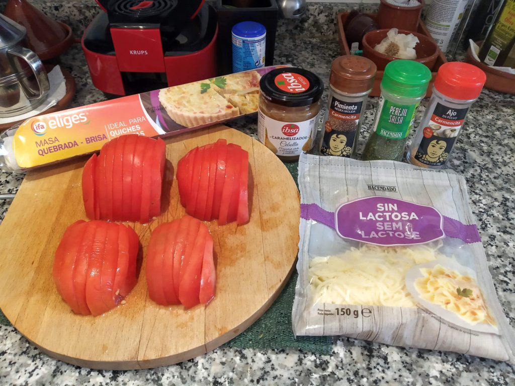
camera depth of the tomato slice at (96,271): 41.1 cm.
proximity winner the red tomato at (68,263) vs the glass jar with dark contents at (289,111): The red tomato.
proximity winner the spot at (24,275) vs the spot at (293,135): The spot at (24,275).
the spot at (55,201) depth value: 49.7 cm.
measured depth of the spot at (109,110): 52.9 cm.
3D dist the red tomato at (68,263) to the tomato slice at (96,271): 2.2 cm.
